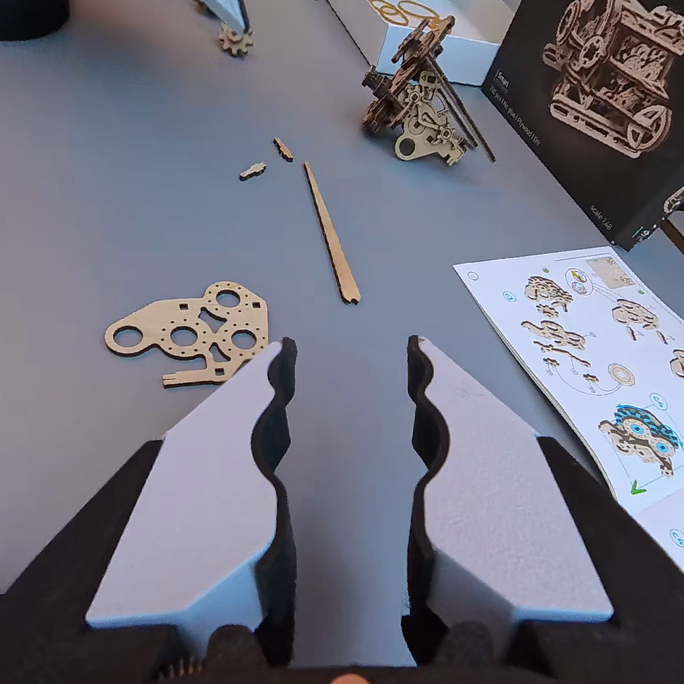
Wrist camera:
Q1. How much distance lies between the thin wooden stick located at <331, 232> and the half-built wooden model located at <420, 107>, point to point?
[1] 8.7 in
[2] 2.3 in
[3] 17.0 in
[4] 4.5 in
A1. 4

Q2. Give the 3D distance separating the dark box located at <671, 30> and pixel <32, 164>.
[1] 13.7 in
[2] 21.5 in
A2. 1

Q3. Who is nearer to the camera, the half-built wooden model located at <420, 107> or pixel <36, 457>?
[1] pixel <36, 457>
[2] the half-built wooden model located at <420, 107>
A3. 1

Q4. Find the depth of pixel <341, 213>.
[1] 3.4 in
[2] 10.4 in
[3] 5.9 in
[4] 18.2 in
A4. 2

Q5. quick q: pixel <173, 667> farther from cam than pixel <676, 449>?
[1] Yes
[2] No
A5. 2

